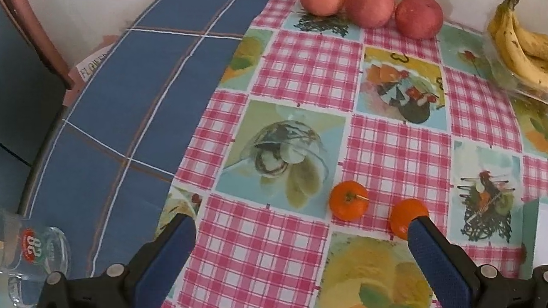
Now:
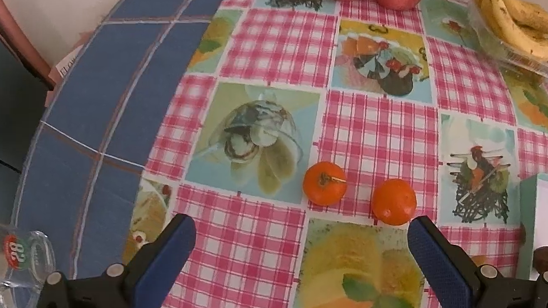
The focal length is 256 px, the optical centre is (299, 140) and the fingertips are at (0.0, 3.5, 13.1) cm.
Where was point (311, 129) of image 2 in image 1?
[337, 150]
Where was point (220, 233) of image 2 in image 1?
[248, 242]
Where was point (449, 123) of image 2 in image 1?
[461, 149]
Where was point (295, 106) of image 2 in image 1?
[323, 127]
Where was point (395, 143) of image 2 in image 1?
[412, 166]
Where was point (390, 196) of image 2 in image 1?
[405, 214]
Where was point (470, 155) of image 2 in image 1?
[479, 179]
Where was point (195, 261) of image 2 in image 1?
[222, 267]
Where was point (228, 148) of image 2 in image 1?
[258, 163]
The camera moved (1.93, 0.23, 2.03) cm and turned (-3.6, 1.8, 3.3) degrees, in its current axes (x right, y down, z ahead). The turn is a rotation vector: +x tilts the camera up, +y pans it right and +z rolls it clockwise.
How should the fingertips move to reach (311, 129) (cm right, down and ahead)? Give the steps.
Match in image 1: (337, 150)
Lens distortion: small
Corrected for the turn = (337, 150) rotated by (3.6, -1.8, -3.3) degrees = (329, 132)
Disparity in x = 329 − 311 = 18 px
Pixels from centre = 329 − 299 = 30 px
Depth = (focal length × move right − pixels from centre × move ahead) / disparity = (256 × 1.93 − 30 × 2.03) / 18 = (494.08 − 60.9) / 18 = 433.18 / 18 = 24.1 cm
Right of the camera = (x − centre x) × depth / focal length = (311 − 299) × 24.1 / 256 = 1.1 cm
Down from the camera = (y − centre y) × depth / focal length = (129 − 140) × 24.1 / 256 = -1.0 cm
Offset = (right, down, depth) − fingertips = (1.1, -1.0, 24.1) − (0.0, 3.5, 13.1) = (1.1, -4.5, 11.0) cm
Would closing now pinch that exact spot? no
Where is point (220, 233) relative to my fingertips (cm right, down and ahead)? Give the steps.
Match in image 1: (248, 242)
Lens distortion: too large to triangulate
Depth ≈ 20.6 cm
Right of the camera ≈ -6.9 cm
Down from the camera ≈ 8.1 cm
Offset = (right, down, depth) − fingertips = (-6.9, 8.1, 20.6) − (0.0, 3.5, 13.1) = (-6.9, 4.6, 7.5) cm
Would closing now pinch that exact spot? no
